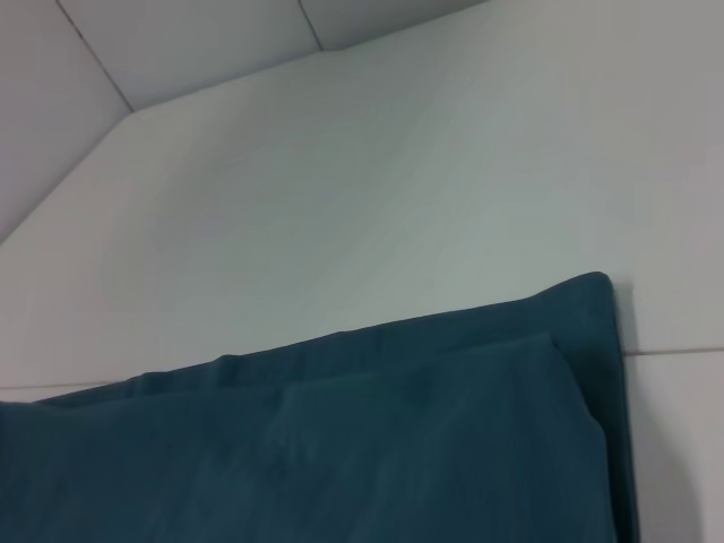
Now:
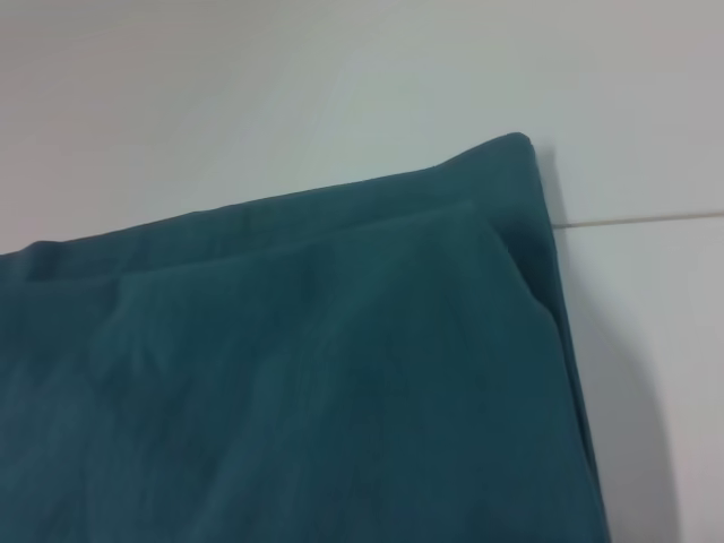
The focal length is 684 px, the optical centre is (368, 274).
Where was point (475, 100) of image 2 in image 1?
[568, 238]
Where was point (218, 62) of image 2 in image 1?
[363, 204]
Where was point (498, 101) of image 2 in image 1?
[587, 239]
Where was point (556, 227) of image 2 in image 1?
[627, 355]
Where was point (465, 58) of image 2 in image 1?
[563, 199]
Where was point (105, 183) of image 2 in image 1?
[274, 307]
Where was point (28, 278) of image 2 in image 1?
[217, 384]
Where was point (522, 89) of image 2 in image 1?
[609, 229]
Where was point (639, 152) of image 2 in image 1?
[706, 288]
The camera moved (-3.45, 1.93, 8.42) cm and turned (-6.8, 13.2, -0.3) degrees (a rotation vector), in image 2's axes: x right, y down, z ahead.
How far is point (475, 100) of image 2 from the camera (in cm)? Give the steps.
In image 1: (568, 238)
Lens distortion: small
Corrected for the turn = (568, 238) rotated by (6.8, -13.2, 0.3) degrees = (407, 159)
Disparity in x = 407 - 475 = -68 px
Pixels from centre = 407 - 368 = 39 px
Depth = (focal length × move right - pixels from centre × move ahead) / disparity = (684 × (-3.45) - 39 × 8.42) / (-68) = (-2359.8 - 328.38) / (-68) = -2688.18 / (-68) = 39.5 cm
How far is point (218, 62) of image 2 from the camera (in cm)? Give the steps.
In image 1: (363, 204)
Lens distortion: small
Corrected for the turn = (363, 204) rotated by (6.8, -13.2, 0.3) degrees = (201, 116)
Disparity in y = 116 - 62 = 54 px
Pixels from centre = 116 - 274 = -158 px
Depth = (focal length × move down - pixels from centre × move ahead) / disparity = (684 × 1.93 - (-158) × 8.42) / 54 = (1320.12 - (-1330.36)) / 54 = 2650.48 / 54 = 49.1 cm
